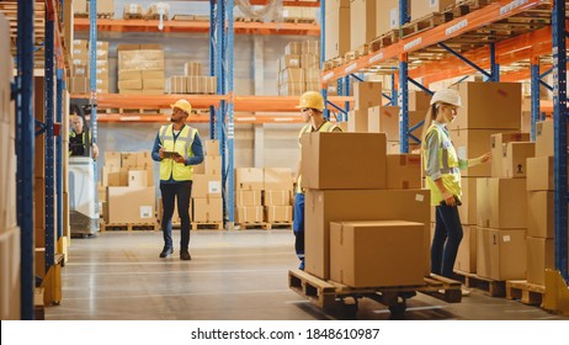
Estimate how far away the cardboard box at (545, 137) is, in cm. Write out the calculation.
Endpoints: (544, 120), (544, 156)
True size ≈ 28.8 cm
Size in the image = 156 − 120 = 36 px
Focal length ≈ 860 px
Distance = focal length × true size / size in the image = 860 × 28.8 / 36 = 688.0 cm
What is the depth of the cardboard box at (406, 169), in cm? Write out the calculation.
Endpoints: (386, 171), (421, 171)
True size ≈ 26.9 cm
Size in the image = 421 − 386 = 35 px
Distance = focal length × true size / size in the image = 860 × 26.9 / 35 = 661.0 cm
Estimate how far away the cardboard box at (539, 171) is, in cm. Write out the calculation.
Endpoints: (539, 156), (539, 190)
True size ≈ 27.2 cm
Size in the image = 190 − 156 = 34 px
Distance = focal length × true size / size in the image = 860 × 27.2 / 34 = 688.0 cm
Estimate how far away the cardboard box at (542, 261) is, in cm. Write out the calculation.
Endpoints: (541, 237), (540, 285)
True size ≈ 37.8 cm
Size in the image = √((541 − 540)² + (285 − 237)²) = 48 px
Distance = focal length × true size / size in the image = 860 × 37.8 / 48 = 677.2 cm
